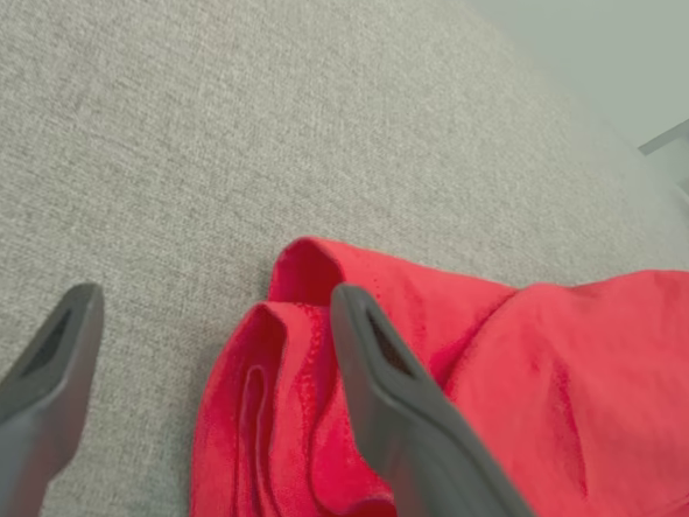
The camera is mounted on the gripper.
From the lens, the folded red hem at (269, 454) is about 5 inches away.
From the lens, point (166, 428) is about 5 inches away.
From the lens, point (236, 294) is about 6 inches away.
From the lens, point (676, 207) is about 19 inches away.
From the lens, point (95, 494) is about 5 inches away.
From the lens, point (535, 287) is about 9 inches away.
